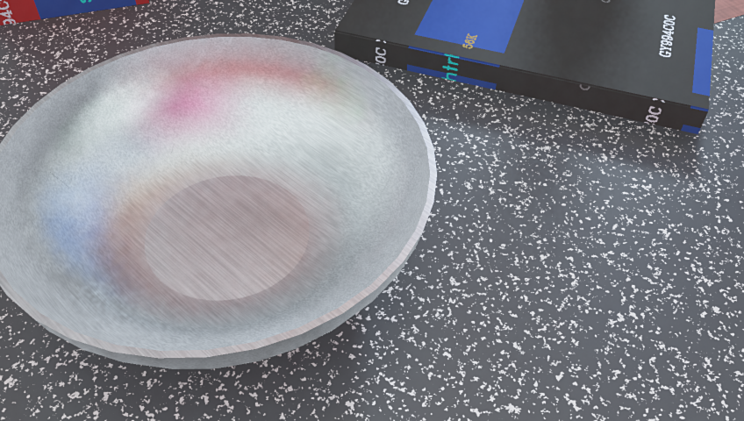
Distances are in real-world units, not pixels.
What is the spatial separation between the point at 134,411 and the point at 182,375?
0.077ft

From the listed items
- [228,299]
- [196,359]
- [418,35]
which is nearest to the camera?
[196,359]

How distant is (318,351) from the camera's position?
0.324 meters

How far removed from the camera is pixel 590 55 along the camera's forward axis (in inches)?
17.35

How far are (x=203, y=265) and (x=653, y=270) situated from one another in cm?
21.3

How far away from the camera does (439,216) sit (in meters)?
0.378

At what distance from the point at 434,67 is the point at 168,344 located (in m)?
0.234

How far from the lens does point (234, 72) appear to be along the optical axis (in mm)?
401

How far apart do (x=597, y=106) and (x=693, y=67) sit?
0.062m

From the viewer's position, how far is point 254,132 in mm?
401

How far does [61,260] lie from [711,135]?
0.348m

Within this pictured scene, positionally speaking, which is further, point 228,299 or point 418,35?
point 418,35

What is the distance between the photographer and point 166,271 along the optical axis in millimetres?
347

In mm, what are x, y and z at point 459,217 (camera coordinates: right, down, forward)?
(44, 3, 378)

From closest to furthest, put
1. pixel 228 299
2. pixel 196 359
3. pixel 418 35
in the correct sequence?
pixel 196 359, pixel 228 299, pixel 418 35

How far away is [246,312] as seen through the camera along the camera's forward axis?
0.331m

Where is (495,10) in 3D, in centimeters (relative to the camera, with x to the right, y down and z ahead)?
(7.8, -12.7, 47.2)

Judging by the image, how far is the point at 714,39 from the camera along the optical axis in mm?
484

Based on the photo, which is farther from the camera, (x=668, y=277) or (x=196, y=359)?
(x=668, y=277)

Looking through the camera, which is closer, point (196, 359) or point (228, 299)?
point (196, 359)

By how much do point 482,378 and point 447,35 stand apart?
223 mm

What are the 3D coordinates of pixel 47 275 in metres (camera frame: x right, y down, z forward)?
(-0.139, 0.028, 0.321)

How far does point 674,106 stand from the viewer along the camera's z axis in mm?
414
